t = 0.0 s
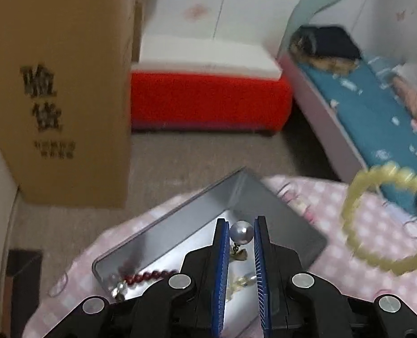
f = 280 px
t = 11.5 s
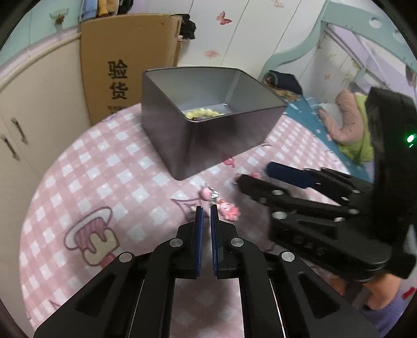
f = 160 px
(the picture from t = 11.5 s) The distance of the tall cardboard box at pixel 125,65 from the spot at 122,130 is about 640 millimeters.
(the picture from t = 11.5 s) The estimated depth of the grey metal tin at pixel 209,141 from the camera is 122 millimeters.
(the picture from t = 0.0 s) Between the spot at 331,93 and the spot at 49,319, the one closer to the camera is the spot at 49,319.
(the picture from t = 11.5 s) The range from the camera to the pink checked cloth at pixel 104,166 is 136 millimeters.
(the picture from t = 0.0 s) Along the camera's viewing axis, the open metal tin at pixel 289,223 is 218 millimeters out.
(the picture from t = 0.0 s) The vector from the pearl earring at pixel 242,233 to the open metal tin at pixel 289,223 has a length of 103 millimeters.
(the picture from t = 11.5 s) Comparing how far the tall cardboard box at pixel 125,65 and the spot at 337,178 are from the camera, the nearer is the spot at 337,178.
